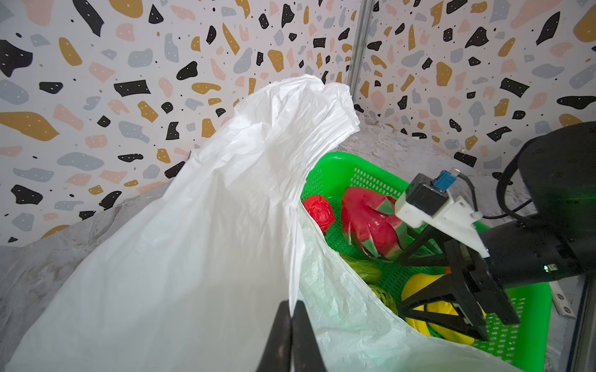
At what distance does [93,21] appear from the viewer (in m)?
0.32

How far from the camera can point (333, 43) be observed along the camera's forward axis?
653 millimetres

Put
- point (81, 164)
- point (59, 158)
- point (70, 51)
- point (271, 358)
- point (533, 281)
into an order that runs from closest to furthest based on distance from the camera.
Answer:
point (271, 358) → point (533, 281) → point (70, 51) → point (59, 158) → point (81, 164)

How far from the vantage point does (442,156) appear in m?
0.60

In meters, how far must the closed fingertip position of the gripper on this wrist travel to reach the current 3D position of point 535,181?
0.20

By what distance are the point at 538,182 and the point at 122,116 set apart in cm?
59.6

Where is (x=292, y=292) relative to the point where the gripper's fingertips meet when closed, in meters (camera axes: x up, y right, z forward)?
(0.011, 0.000, -0.002)

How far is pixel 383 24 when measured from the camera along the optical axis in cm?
64.5

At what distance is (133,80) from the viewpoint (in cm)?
39.1

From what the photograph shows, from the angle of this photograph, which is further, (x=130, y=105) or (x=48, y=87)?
(x=130, y=105)

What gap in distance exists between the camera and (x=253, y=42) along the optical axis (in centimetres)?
49.6

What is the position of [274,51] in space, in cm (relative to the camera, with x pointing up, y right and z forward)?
(35.6, -5.2, 54.4)

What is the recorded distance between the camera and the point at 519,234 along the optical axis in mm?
202

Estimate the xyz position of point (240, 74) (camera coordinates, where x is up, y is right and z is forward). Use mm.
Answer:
(285, -136, 518)

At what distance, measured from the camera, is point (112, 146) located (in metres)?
0.42

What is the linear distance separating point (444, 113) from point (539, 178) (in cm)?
59.0

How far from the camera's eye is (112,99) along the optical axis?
386mm

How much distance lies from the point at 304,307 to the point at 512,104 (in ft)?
2.42

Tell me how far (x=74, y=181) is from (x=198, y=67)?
328 millimetres

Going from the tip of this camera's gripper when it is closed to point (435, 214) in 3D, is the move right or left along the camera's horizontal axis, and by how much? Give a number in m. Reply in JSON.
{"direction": "right", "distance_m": 0.146}

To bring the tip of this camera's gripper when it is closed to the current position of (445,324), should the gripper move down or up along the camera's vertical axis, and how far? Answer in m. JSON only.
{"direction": "down", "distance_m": 0.078}

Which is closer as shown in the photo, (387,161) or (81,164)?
(81,164)

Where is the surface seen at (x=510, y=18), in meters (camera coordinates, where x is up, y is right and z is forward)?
(0.373, 0.481, 0.463)

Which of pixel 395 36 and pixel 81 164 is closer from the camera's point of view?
pixel 81 164

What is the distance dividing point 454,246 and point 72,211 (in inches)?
26.73

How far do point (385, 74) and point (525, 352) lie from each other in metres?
0.73

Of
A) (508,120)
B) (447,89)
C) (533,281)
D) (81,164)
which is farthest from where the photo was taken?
(447,89)
